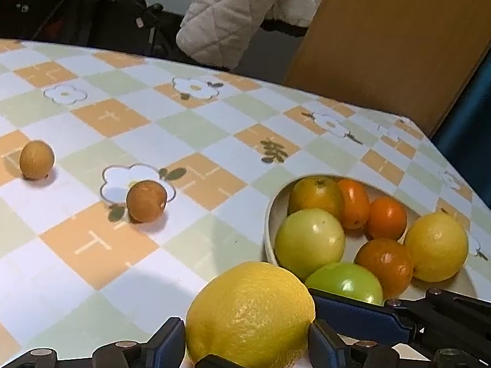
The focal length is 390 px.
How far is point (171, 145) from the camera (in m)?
0.328
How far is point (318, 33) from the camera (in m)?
0.630
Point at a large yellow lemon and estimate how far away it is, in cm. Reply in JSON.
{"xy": [436, 239], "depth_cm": 28.1}
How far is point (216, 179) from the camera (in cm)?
31.7
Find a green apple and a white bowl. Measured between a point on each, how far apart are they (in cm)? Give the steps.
Green apple: pixel (309, 239), depth ≈ 24.0 cm
White bowl: pixel (456, 281), depth ≈ 30.4 cm
Gap in the image plane ≈ 15.1 cm
Depth gap = 30.4 - 24.0 = 6.4 cm
Straight-line distance = sqrt(gap in the image plane^2 + depth gap^2) = sqrt(15.1^2 + 6.4^2) = 16.4 cm
